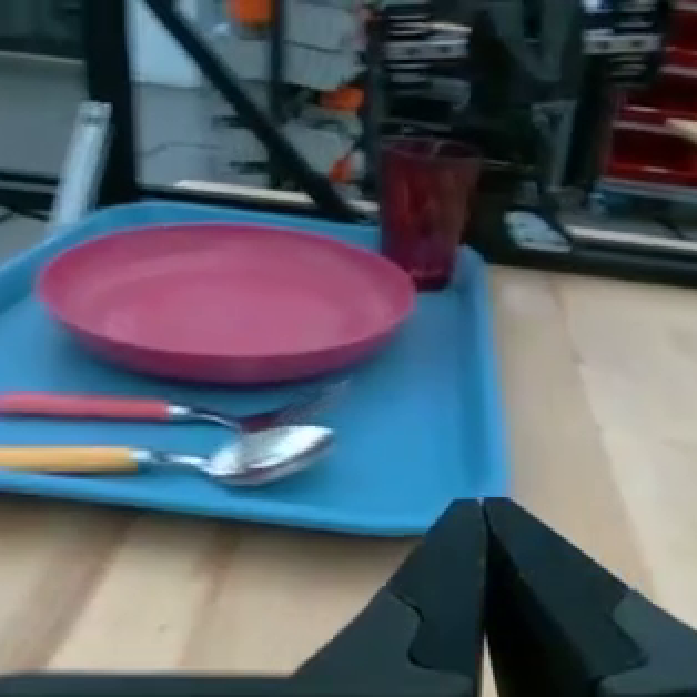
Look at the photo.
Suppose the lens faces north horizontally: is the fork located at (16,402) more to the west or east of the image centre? west
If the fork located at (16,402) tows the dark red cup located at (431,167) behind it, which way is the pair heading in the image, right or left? left
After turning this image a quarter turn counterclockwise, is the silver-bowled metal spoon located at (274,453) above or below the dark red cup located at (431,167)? below
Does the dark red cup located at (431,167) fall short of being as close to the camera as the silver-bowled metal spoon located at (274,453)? yes
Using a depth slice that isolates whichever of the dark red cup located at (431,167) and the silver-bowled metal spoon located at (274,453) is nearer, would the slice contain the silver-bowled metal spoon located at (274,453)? yes
